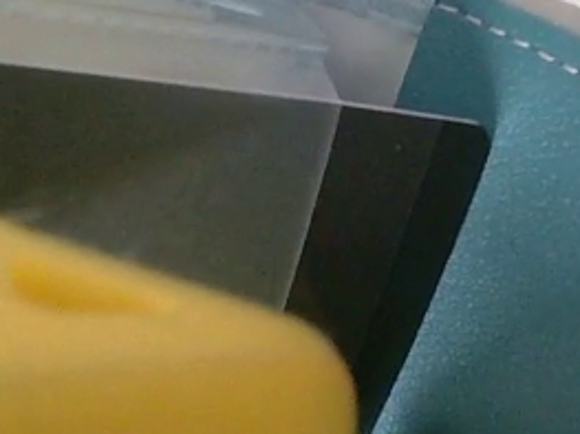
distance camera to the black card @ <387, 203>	3.3 in
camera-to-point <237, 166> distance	3.0 in
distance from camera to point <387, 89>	3.5 in
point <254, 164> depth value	3.0 in
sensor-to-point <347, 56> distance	3.5 in
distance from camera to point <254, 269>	3.2 in
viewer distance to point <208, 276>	3.1 in
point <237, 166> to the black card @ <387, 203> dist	0.6 in
